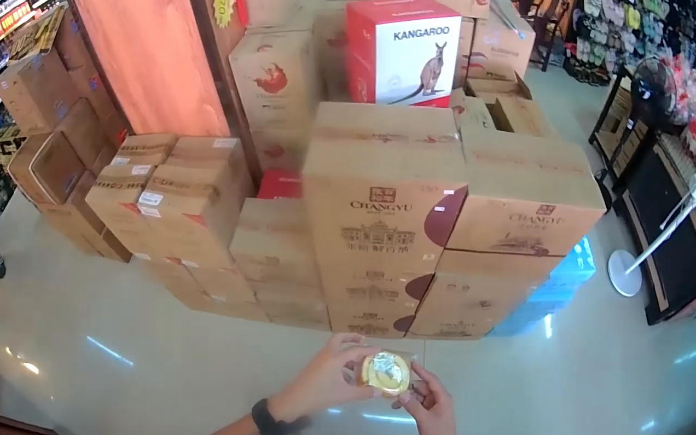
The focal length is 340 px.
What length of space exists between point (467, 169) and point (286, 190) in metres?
0.81

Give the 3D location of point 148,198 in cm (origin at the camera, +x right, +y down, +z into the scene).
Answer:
(-59.6, -4.6, 88.1)

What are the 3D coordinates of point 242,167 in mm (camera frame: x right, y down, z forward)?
(-371, -174, 1137)

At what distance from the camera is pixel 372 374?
45.2cm

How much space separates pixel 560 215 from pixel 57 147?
2.14m

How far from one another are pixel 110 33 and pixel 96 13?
9.1 cm

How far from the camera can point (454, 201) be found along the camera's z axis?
2.293 ft

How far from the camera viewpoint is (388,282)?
1058 millimetres

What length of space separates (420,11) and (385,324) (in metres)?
1.17

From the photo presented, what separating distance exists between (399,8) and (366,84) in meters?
0.24

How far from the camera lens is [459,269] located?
3.083 feet

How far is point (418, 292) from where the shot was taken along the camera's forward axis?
43.58 inches

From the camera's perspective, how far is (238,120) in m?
1.05

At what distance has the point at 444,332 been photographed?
142.2 centimetres

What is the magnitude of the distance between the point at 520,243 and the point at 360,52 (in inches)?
26.02

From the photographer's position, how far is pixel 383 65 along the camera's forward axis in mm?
784

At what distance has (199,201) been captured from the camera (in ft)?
2.94

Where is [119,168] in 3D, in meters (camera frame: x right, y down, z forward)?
(-0.789, -0.157, 0.961)
